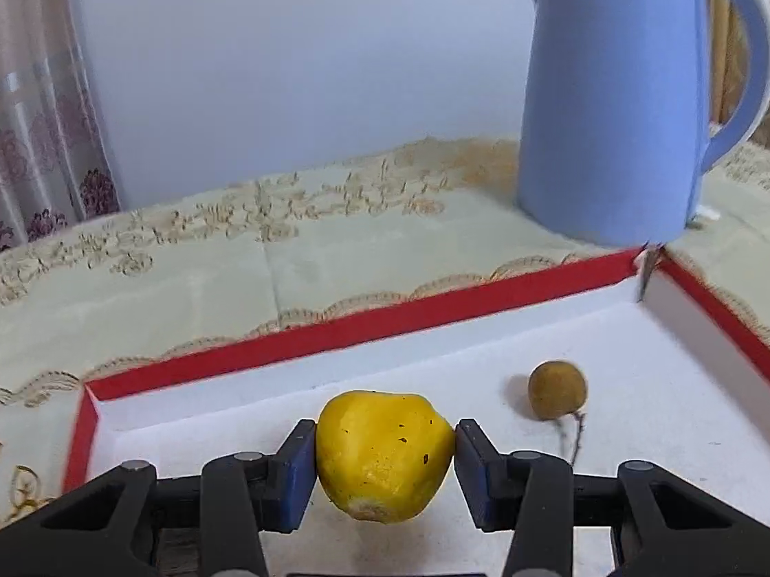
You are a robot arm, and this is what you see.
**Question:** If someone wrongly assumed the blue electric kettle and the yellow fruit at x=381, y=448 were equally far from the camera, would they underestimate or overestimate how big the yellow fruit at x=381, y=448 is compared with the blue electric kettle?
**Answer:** Overestimate.

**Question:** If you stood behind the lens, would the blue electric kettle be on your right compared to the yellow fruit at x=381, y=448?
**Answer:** Yes.

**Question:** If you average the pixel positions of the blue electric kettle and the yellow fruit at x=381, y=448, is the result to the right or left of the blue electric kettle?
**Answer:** Left.

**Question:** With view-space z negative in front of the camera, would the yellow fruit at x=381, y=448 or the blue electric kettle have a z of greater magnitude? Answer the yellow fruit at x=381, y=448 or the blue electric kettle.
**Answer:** The blue electric kettle.

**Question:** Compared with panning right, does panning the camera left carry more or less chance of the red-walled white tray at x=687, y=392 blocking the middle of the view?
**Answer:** Less.

